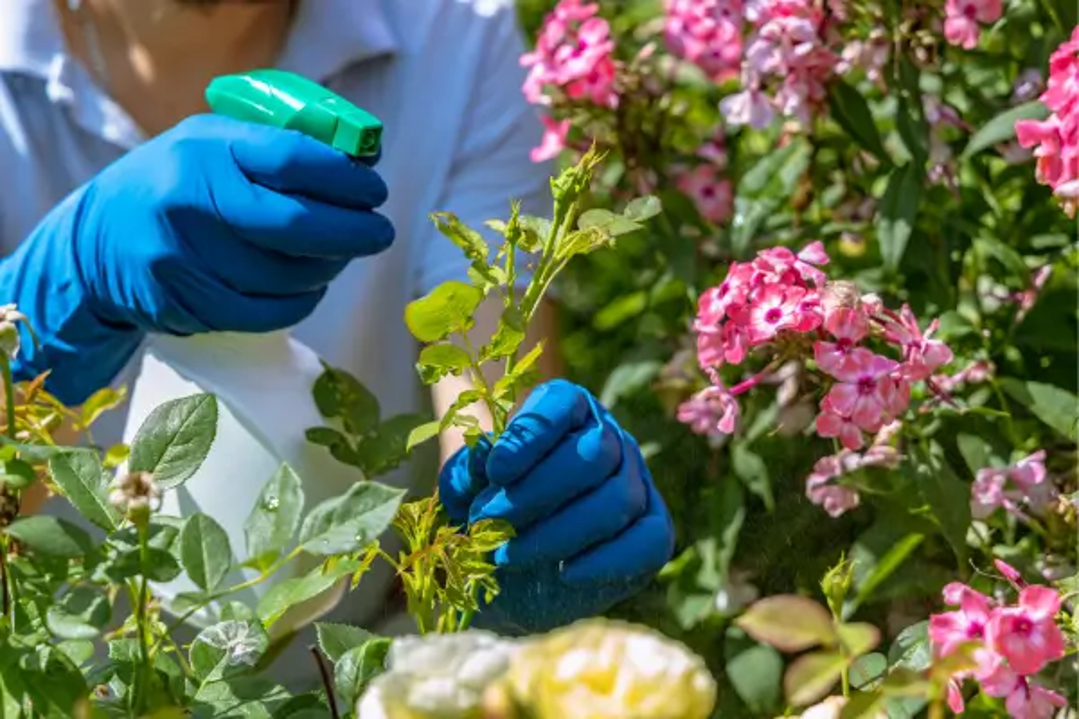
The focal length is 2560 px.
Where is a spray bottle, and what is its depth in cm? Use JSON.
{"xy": [254, 367], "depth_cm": 119.6}
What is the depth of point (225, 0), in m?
1.47
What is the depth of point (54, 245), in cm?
126.2
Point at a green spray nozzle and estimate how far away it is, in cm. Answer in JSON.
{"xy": [297, 108], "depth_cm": 113.2}
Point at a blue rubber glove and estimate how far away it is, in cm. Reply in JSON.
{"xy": [561, 511], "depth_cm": 111.1}
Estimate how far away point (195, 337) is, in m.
1.22
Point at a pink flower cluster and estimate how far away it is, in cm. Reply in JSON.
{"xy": [820, 331], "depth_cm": 107.5}
